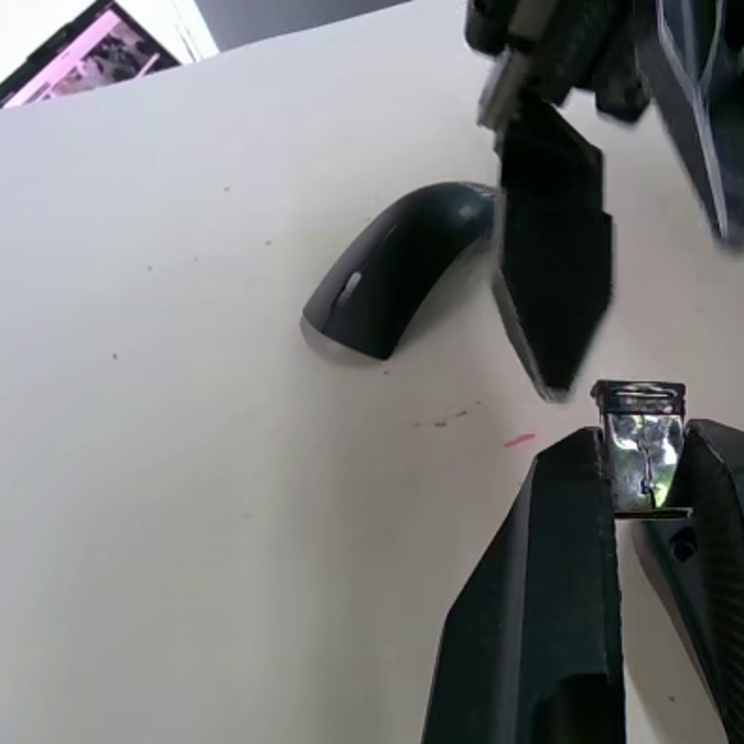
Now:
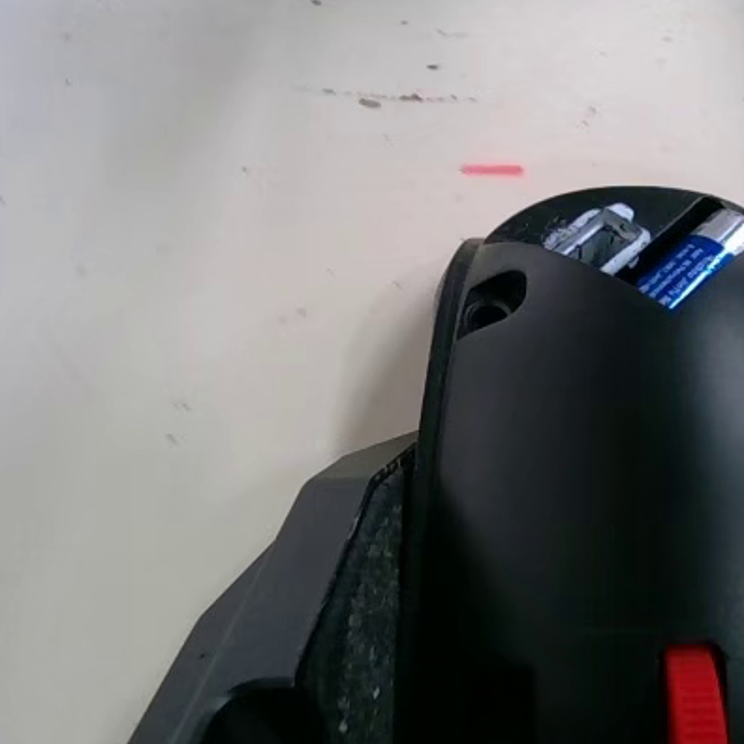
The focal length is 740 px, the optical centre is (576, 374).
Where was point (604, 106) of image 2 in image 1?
hidden
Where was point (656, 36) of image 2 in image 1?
hidden
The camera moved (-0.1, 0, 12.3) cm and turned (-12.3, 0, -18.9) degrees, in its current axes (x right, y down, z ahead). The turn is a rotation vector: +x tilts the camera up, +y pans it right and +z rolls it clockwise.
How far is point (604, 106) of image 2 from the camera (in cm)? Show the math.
Match in image 1: hidden, so can't triangulate
Depth ~ 16.2 cm
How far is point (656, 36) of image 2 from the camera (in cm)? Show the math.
Match in image 1: hidden, so can't triangulate
Depth ~ 17.6 cm
